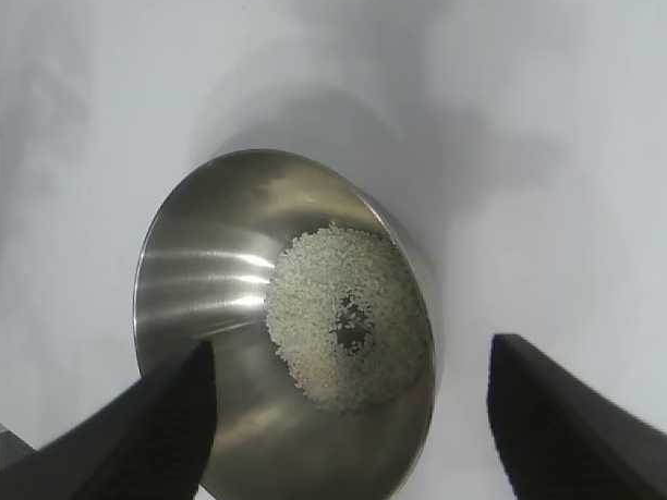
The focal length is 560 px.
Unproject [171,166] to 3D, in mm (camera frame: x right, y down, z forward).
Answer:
(-123, -64, 428)

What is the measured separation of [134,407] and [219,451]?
0.26 meters

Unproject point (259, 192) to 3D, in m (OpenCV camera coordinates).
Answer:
(-0.045, -0.035, 0.341)

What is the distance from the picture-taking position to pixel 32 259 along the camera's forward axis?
51.1 centimetres

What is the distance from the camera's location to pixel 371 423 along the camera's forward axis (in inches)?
13.10

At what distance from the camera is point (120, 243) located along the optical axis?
45.6 cm

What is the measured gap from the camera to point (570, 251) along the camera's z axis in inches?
11.59

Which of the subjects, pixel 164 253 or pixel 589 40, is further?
pixel 164 253

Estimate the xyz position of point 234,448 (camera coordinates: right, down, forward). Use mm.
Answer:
(-59, 118, 338)

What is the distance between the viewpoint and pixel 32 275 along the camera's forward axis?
0.51 m

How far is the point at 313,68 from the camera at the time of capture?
1.199 ft

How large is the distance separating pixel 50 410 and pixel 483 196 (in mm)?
422

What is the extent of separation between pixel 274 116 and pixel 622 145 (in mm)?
216

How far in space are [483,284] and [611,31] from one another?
0.15m

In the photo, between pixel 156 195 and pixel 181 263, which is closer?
pixel 181 263

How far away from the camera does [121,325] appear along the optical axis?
459 mm

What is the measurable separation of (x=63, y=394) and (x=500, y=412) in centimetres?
47.6

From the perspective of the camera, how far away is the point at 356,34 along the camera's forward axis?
0.35 m

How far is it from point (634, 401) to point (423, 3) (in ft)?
0.81

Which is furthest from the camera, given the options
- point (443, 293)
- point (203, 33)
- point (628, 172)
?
point (203, 33)

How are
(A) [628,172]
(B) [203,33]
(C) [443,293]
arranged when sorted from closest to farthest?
(A) [628,172] → (C) [443,293] → (B) [203,33]

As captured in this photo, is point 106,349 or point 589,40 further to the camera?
point 106,349

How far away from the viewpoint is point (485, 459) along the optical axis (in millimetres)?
319
